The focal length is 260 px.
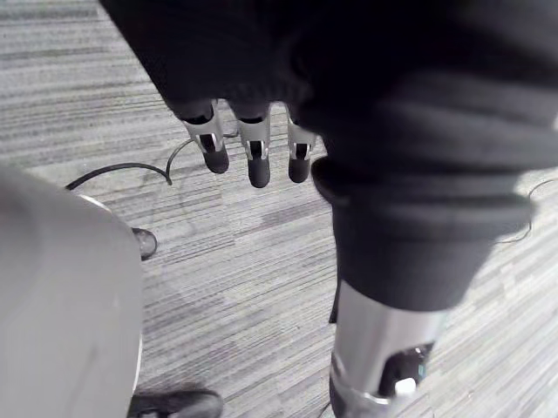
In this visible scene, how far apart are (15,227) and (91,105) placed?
0.508 meters

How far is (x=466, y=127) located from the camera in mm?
67

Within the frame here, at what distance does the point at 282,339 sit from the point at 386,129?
2.175 ft

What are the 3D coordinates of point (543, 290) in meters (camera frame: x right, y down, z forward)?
(1.024, 0.289, 1.042)

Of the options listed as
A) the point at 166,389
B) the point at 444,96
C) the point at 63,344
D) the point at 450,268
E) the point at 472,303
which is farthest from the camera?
the point at 472,303

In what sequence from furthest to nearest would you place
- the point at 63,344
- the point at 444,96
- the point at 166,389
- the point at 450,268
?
the point at 166,389 → the point at 63,344 → the point at 450,268 → the point at 444,96

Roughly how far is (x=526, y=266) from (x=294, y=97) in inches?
51.33

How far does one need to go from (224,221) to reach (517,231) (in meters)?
0.550

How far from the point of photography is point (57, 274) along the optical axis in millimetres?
121

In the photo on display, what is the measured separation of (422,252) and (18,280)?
0.156 metres

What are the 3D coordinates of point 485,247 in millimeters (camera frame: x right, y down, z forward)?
(66, 10, 88)

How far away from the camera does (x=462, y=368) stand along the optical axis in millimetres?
879

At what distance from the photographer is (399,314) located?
3.87 inches

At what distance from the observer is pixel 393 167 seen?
76 millimetres

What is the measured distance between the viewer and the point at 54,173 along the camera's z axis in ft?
1.567

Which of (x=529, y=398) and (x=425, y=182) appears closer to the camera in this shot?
(x=425, y=182)

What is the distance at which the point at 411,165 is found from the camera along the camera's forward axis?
7.4 cm

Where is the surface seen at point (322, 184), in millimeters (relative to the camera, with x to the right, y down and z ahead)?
(13, -12, 97)

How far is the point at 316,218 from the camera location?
0.675 metres

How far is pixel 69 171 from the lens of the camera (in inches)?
19.14

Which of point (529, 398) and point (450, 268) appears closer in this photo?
point (450, 268)

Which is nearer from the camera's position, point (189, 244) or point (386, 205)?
point (386, 205)

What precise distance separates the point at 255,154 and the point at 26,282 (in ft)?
0.463
